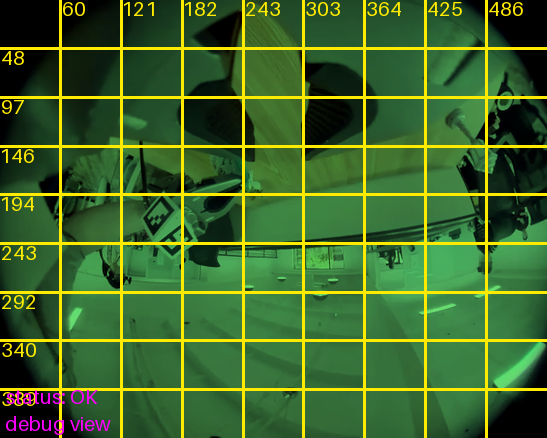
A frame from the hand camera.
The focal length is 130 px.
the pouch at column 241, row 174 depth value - 0.233 metres
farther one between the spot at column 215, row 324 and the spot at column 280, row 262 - the spot at column 280, row 262
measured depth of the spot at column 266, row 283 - 6.419 metres
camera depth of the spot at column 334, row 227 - 0.564 metres
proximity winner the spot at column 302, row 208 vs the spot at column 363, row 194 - the spot at column 363, row 194
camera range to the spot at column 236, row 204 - 0.982 metres
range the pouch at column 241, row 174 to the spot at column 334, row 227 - 0.485 metres
